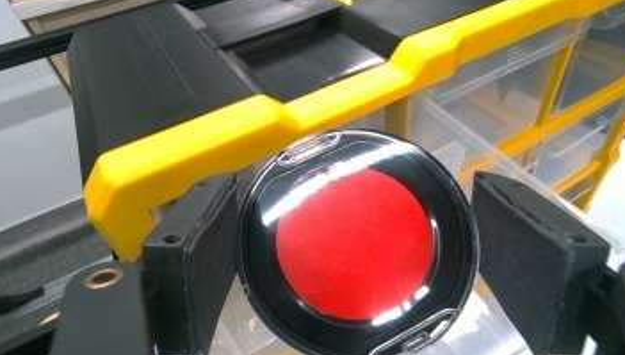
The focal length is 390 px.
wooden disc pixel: no wooden disc in this image
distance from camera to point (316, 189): 3.4 inches
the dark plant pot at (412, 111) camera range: no dark plant pot visible
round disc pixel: (357, 247)
